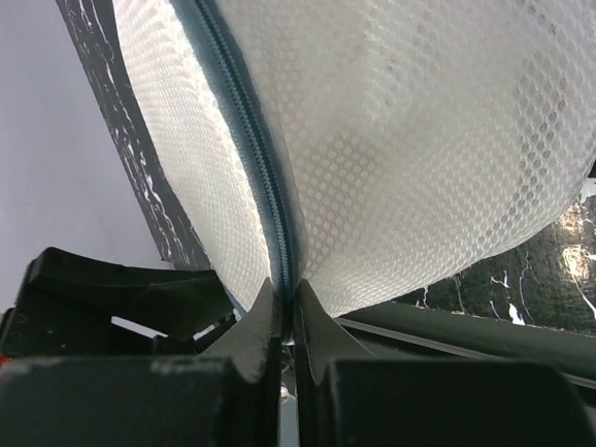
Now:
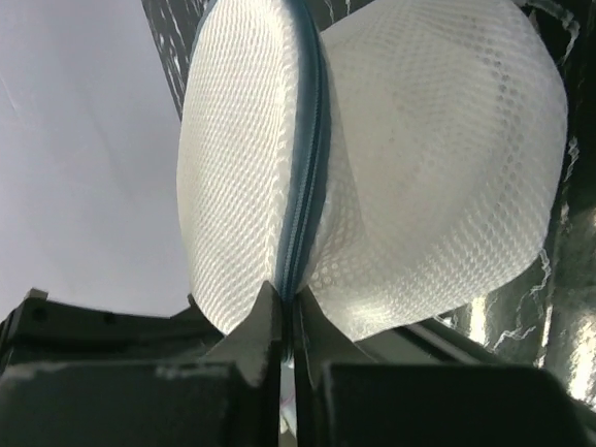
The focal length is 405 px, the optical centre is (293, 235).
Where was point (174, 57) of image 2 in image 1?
[128, 143]
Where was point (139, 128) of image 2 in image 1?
[101, 215]
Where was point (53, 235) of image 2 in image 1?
hidden
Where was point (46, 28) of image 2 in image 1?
[13, 134]
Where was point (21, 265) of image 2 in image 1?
out of view
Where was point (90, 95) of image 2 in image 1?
[52, 188]
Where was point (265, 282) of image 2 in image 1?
moved
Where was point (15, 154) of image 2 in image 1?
out of view
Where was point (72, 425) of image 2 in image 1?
on the gripper
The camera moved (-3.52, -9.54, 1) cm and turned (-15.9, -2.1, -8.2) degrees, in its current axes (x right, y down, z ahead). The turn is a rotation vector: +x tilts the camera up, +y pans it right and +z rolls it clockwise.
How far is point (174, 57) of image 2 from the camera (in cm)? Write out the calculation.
In image 1: (128, 143)
Lens distortion: small
Corrected for the turn = (128, 143) rotated by (15.9, 2.1, 8.2) degrees = (151, -9)
Parallax in y = -9 − 57 = -66 px
Pixels from centre = -9 − 235 = -244 px
Depth = (focal length × move down − pixels from centre × move ahead) / parallax = (405 × (-9.54) − (-244) × 1) / (-66) = (-3863.7 − (-244)) / (-66) = -3619.7 / (-66) = 54.8 cm
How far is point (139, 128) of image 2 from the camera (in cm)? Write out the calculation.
In image 1: (101, 215)
Lens distortion: small
Corrected for the turn = (101, 215) rotated by (15.9, 2.1, 8.2) degrees = (121, 71)
Parallax in y = 71 − 128 = -57 px
Pixels from centre = 71 − 235 = -164 px
Depth = (focal length × move down − pixels from centre × move ahead) / parallax = (405 × (-9.54) − (-164) × 1) / (-57) = (-3863.7 − (-164)) / (-57) = -3699.7 / (-57) = 64.9 cm
